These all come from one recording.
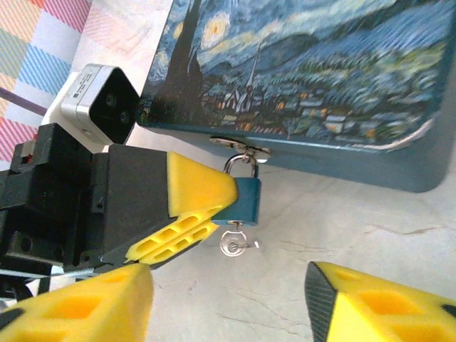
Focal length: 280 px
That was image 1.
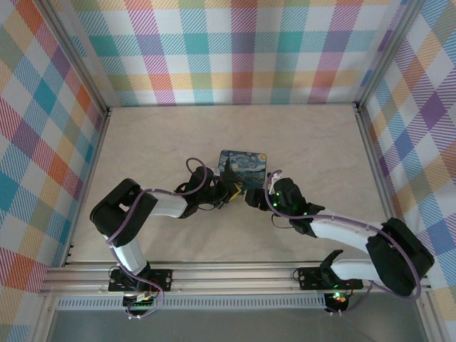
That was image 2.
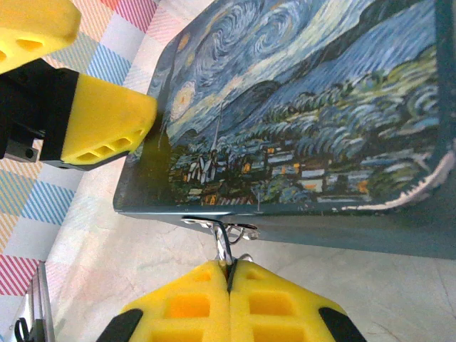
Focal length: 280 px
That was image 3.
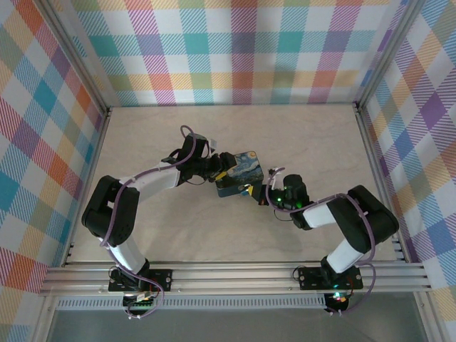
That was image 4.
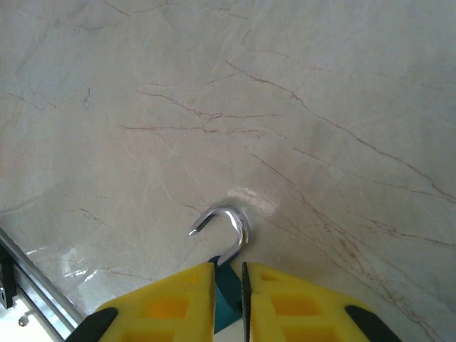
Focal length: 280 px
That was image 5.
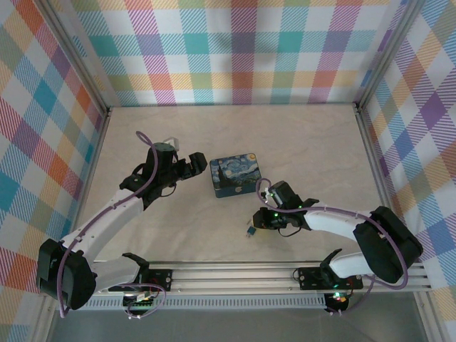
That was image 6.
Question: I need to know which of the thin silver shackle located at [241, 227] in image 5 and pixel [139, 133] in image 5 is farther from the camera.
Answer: The more distant is pixel [139, 133] in image 5.

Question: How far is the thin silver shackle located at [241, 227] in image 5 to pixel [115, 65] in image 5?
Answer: Somewhere around 3.8 inches.

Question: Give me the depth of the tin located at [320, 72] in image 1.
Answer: Estimated at 4.2 inches.

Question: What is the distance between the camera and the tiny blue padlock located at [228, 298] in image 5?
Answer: Approximately 4.1 inches.

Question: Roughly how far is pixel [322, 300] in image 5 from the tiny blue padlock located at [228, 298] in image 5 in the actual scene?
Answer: Roughly 1.8 inches in a straight line.

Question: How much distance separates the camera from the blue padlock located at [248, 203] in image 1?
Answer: Its depth is about 5.7 inches.

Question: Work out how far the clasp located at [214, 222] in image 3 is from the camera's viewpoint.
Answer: It's about 4.1 inches away.

